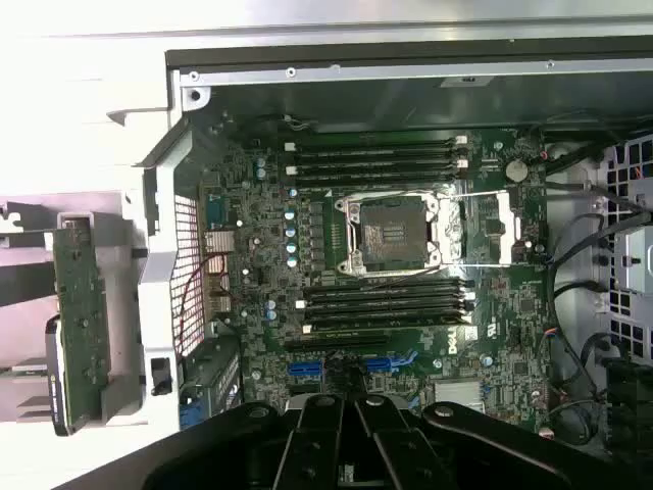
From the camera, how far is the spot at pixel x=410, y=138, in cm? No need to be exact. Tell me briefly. The range from the camera to the spot at pixel x=410, y=138 is 35 centimeters.
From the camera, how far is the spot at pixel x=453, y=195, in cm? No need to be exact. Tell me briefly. The range from the camera to the spot at pixel x=453, y=195 is 36 centimeters.
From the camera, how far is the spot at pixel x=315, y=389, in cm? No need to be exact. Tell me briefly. The range from the camera to the spot at pixel x=315, y=389 is 36 centimeters.
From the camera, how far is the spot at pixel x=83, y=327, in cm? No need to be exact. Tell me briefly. The range from the camera to the spot at pixel x=83, y=327 is 31 centimeters.
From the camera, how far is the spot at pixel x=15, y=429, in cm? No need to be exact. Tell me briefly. The range from the camera to the spot at pixel x=15, y=429 is 37 centimeters.
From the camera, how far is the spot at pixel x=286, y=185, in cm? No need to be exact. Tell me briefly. The range from the camera to the spot at pixel x=286, y=185 is 35 centimeters.
